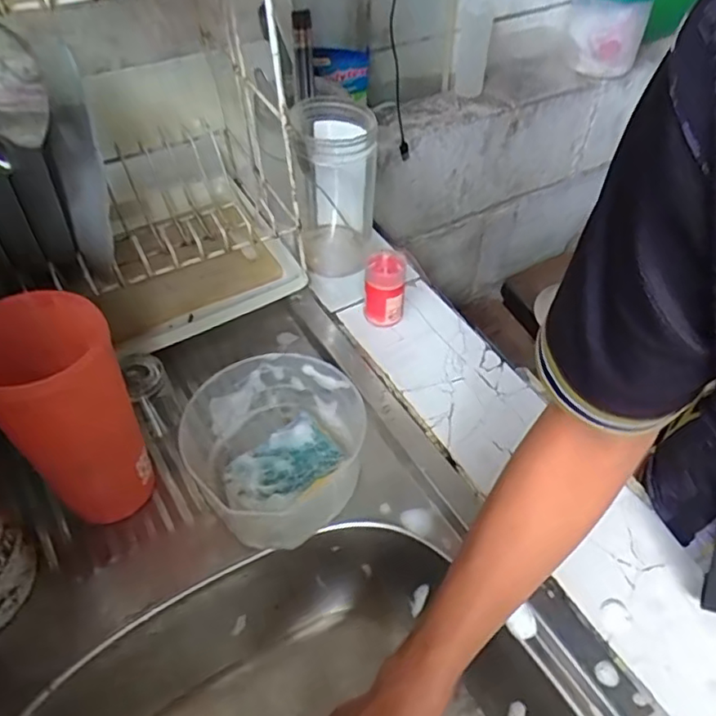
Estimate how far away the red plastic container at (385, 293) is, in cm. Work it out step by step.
Opposite edges: (386, 250), (383, 327)
Real span: about 8.0 cm
Span in pixels = sqrt((386 - 383)^2 + (327 - 250)^2) = 77 px
Focal length: about 600 px
Distance = focal length * real span / span in pixels = 600 * 8.0 / 77 = 62.3 cm
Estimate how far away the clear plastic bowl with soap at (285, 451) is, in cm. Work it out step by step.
Opposite edges: (272, 352), (272, 549)
Real span: about 16.6 cm
Span in pixels = 549 - 352 = 197 px
Distance = focal length * real span / span in pixels = 600 * 16.6 / 197 = 50.6 cm
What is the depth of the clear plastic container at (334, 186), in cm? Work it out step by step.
Opposite edges: (329, 96), (348, 275)
Real span: about 19.7 cm
Span in pixels = sqrt((348 - 329)^2 + (275 - 96)^2) = 180 px
Distance = focal length * real span / span in pixels = 600 * 19.7 / 180 = 65.7 cm
